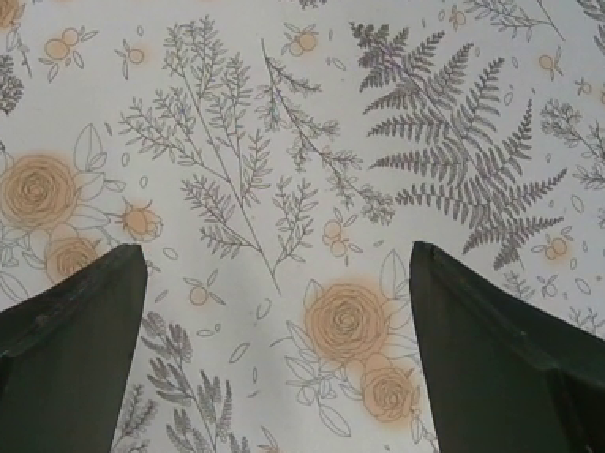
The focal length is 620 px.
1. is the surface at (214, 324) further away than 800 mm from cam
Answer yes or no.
no
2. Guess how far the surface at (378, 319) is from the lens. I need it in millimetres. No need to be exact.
326
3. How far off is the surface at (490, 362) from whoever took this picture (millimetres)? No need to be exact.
96
